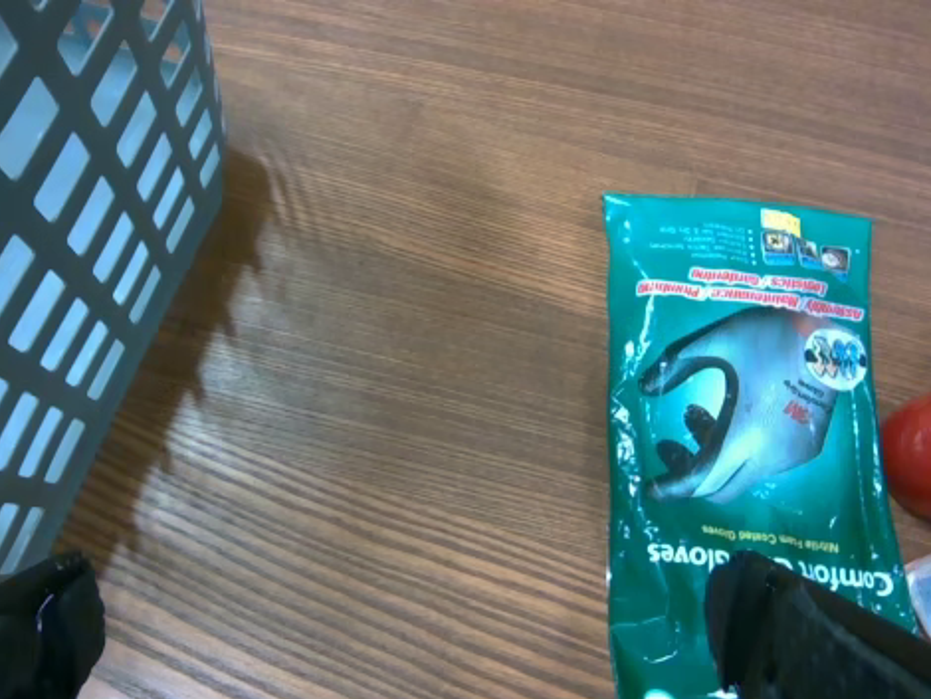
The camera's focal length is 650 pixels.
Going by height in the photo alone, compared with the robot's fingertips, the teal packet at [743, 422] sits higher.
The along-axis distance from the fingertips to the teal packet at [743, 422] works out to 18.5 cm.
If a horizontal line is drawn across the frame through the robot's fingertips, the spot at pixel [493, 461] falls above it.
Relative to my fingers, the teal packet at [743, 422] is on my right.
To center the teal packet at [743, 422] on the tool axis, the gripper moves 15.4 cm to the right and 8.6 cm down.
